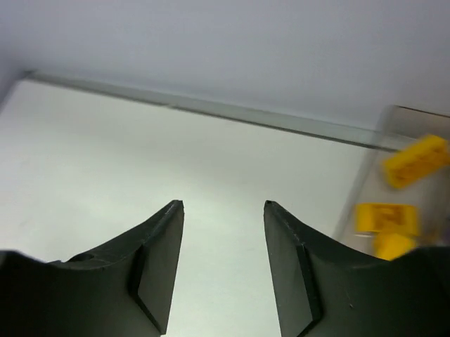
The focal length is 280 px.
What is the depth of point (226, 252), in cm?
35.7
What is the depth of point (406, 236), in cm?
26.7
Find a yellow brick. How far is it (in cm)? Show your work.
Pixel: (425, 156)
Opposite edges: (409, 147), (424, 175)
Size in the image = sqrt((424 - 409)^2 + (175 - 147)^2) = 32 px
True size: about 3.5 cm
Depth = focal length * true size / size in the image = 280 * 3.5 / 32 = 30.6 cm
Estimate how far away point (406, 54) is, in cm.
25.1
